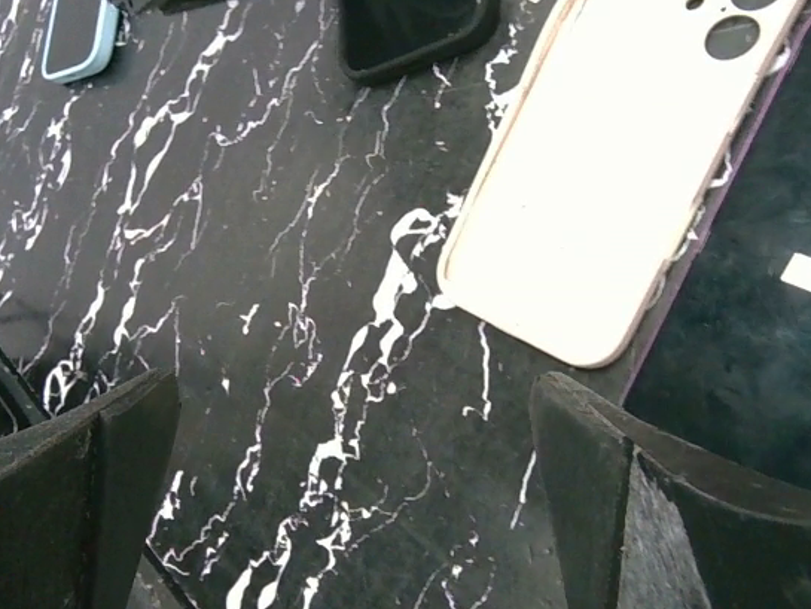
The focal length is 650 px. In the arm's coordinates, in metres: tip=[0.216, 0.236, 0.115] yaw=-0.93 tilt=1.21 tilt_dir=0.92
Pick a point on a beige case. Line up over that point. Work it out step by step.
Beige case: pixel (616, 169)
Where the gripper would land: (524, 412)
Gap right in the picture ≈ 0.041 m
Gap up in the picture ≈ 0.080 m
Picture right, in the arm's axes = (cos(yaw), sin(yaw)) = (cos(-0.93), sin(-0.93)) = (0.598, -0.802)
Picture up, in the arm's axes = (-sin(yaw), cos(yaw)) = (0.802, 0.598)
Move = gap right · picture right + gap up · picture up = 0.041 · (0.598, -0.802) + 0.080 · (0.802, 0.598) = (0.089, 0.015) m
Goal = tip + move = (0.216, 0.236) + (0.089, 0.015) = (0.305, 0.251) m
Length of the move = √(0.089² + 0.015²) = 0.090 m
Lined up before moving (within 0.02 m)? 0.090 ≥ 0.02, so no
